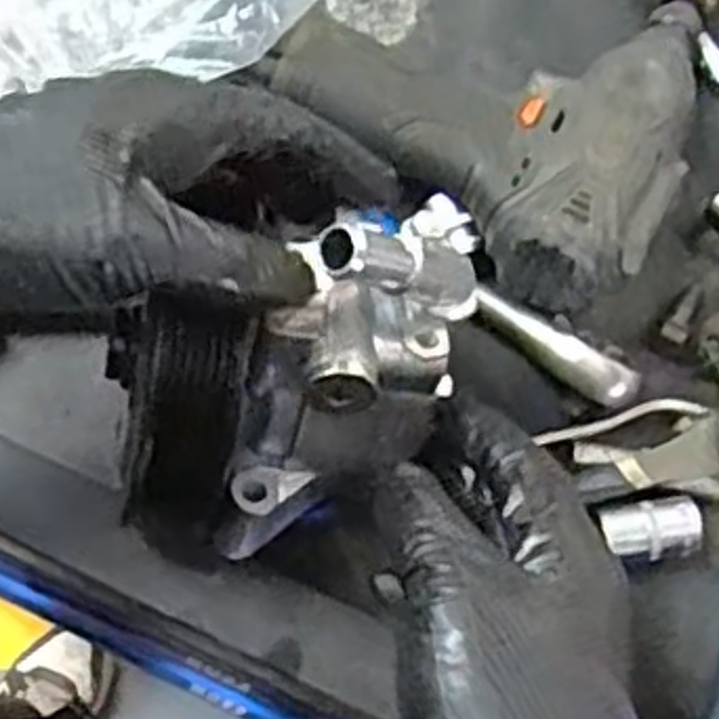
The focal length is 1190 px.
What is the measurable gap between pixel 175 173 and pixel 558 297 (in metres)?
0.179

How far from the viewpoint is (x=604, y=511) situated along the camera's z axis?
0.477m

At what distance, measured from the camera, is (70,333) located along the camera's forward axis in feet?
1.625

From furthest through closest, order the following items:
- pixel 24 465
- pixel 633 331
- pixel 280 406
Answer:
pixel 633 331
pixel 24 465
pixel 280 406

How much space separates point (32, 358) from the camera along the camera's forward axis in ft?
1.622

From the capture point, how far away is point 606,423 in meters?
0.493

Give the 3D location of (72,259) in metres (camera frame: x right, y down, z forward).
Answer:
(-0.081, -0.028, 0.332)

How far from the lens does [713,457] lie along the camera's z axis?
47.9 centimetres

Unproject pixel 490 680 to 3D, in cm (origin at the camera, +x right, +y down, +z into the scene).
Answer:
(3.4, 8.3, 31.0)

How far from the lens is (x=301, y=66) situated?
48.1 centimetres

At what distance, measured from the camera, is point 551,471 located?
37.4 centimetres

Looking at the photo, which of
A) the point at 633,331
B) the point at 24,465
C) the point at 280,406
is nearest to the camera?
the point at 280,406

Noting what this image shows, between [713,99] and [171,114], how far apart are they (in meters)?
0.294

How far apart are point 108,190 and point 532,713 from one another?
0.597ft

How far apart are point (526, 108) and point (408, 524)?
216 millimetres

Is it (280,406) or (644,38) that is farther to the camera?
(644,38)

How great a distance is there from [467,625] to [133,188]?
6.00 inches

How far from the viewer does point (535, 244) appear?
46.7cm

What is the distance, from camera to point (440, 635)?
31.6cm

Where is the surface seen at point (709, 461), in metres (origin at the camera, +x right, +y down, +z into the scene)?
(0.136, 0.040, 0.479)

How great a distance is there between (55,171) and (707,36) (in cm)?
33.2

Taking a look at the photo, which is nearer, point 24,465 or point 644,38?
point 24,465

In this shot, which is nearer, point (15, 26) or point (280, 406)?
point (280, 406)
